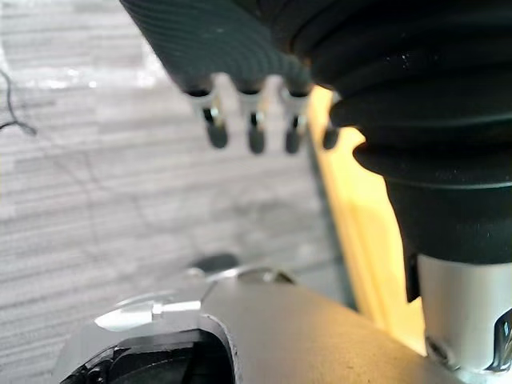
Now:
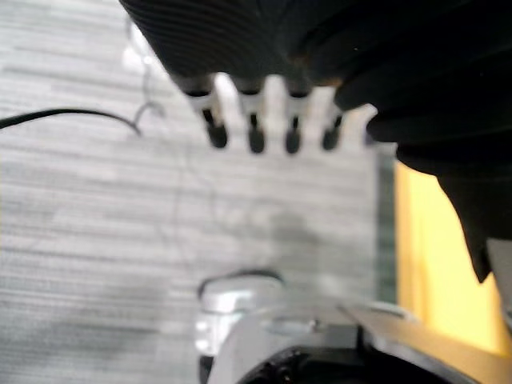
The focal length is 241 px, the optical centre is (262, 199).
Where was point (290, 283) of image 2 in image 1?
[241, 259]
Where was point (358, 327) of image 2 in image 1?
moved
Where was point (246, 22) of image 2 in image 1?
on the gripper
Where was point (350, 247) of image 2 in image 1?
[289, 206]
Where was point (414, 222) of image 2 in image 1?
[330, 164]
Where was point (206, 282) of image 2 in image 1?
[154, 286]
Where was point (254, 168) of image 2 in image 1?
[172, 157]
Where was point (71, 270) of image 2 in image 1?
out of view
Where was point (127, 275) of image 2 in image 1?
[64, 309]
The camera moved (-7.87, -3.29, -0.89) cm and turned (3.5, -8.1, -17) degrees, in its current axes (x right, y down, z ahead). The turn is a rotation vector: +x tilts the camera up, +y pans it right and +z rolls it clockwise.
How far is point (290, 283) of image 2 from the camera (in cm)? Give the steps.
Same point in image 1: (241, 259)
Lens distortion: small
Without the rotation = (241, 259) rotated by (-3.5, 8.1, 17) degrees = (256, 270)
Parallax in x = 256 - 290 = -34 px
Pixels from centre = 256 - 262 = -6 px
Depth = (focal length × move right - pixels from centre × move ahead) / parallax = (241 × (-7.87) - (-6) × (-0.89)) / (-34) = (-1896.67 - 5.34) / (-34) = -1902.01 / (-34) = 55.9 cm
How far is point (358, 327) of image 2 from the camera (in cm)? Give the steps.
Same point in image 1: it moved, so can't triangulate
Depth ≈ 14.2 cm
